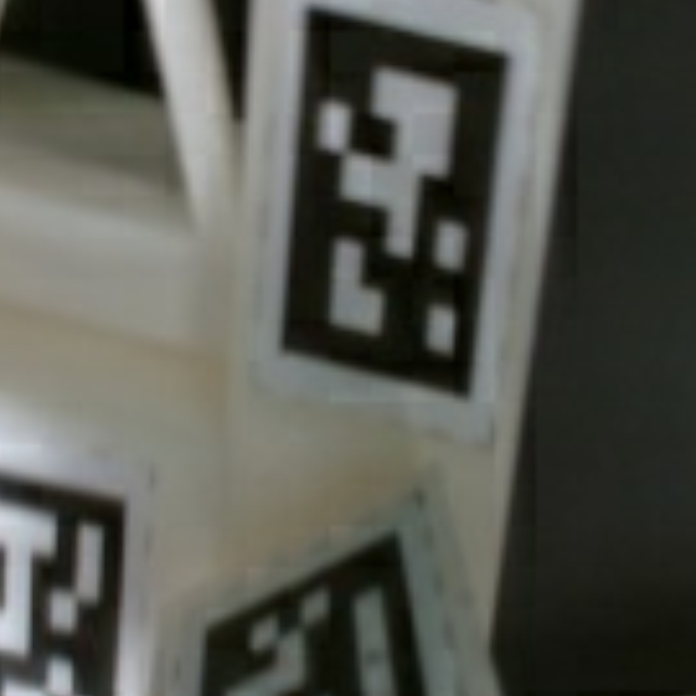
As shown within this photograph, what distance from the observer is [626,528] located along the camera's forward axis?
203 millimetres

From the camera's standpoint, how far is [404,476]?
88 millimetres

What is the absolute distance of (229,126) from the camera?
9.1cm

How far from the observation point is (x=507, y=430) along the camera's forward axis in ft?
0.287

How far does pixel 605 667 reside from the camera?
210 millimetres

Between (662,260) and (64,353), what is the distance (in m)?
0.144

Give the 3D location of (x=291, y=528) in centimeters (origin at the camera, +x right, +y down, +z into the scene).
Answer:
(-0.6, 1.1, 8.9)

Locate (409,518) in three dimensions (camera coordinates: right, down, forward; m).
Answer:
(0.006, 0.009, 0.081)

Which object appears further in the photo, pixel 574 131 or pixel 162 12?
pixel 574 131

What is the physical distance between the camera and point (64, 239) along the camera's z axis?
0.295 ft

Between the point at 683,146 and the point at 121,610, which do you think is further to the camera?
the point at 683,146

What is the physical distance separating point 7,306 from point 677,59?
0.469 ft

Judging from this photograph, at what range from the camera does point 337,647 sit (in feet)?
0.240

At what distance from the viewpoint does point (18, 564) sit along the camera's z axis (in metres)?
0.088

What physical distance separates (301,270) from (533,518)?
5.16 inches

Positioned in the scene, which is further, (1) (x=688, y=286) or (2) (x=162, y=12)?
(1) (x=688, y=286)

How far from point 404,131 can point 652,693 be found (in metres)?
0.160

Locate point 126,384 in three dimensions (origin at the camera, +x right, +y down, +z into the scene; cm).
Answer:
(-2.4, 0.2, 8.8)

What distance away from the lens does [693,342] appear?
195mm

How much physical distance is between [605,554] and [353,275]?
0.458ft

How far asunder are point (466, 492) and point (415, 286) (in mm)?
14
